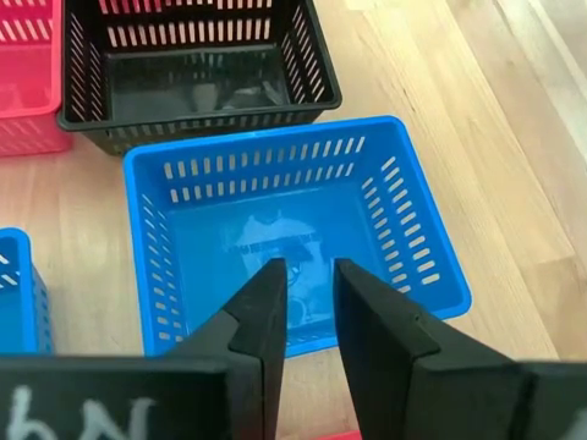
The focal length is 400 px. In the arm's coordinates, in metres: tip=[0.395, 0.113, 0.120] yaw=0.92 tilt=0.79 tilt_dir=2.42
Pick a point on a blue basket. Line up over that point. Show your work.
Blue basket: pixel (290, 232)
Going straight down, the gripper lands at: (274, 345)
Offset right in the picture ≈ 0.009 m
Offset up in the picture ≈ 0.069 m
Picture right, in the arm's axes = (cos(yaw), sin(yaw)) = (cos(0.92), sin(0.92)) = (0.606, 0.796)
Picture up, in the arm's axes = (-sin(yaw), cos(yaw)) = (-0.796, 0.606)
Move = offset right × picture right + offset up × picture up = 0.009 × (0.606, 0.796) + 0.069 × (-0.796, 0.606) = (-0.049, 0.049) m
New position = tip + move = (0.395, 0.113) + (-0.049, 0.049) = (0.346, 0.162) m
Length of the move = √((-0.049)² + 0.049²) = 0.069 m
Lined up already (within 0.02 m)? 0.069 ≥ 0.02, so no
